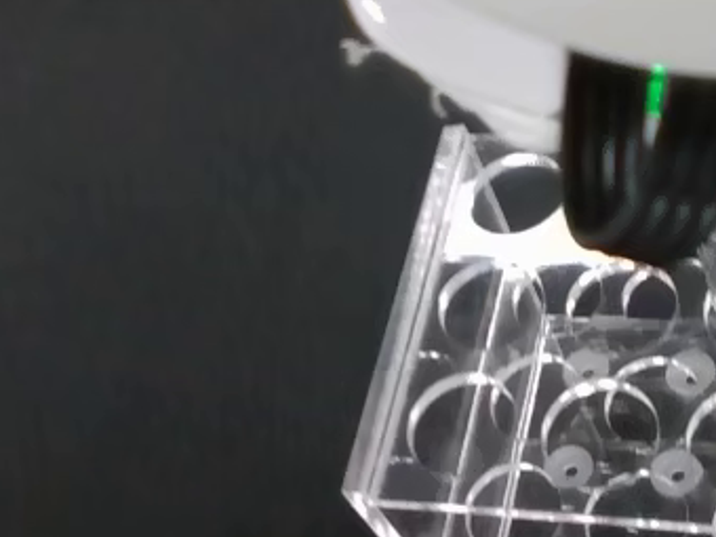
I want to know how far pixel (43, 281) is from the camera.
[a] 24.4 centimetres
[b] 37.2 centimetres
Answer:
[b]
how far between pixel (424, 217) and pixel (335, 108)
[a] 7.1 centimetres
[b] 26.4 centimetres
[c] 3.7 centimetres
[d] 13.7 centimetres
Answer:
[d]
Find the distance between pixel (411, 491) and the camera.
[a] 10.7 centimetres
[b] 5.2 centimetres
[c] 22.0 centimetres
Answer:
[c]
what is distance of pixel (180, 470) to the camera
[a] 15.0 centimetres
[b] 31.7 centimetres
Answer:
[b]
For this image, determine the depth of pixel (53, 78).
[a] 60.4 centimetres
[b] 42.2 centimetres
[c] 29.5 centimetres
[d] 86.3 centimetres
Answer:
[b]
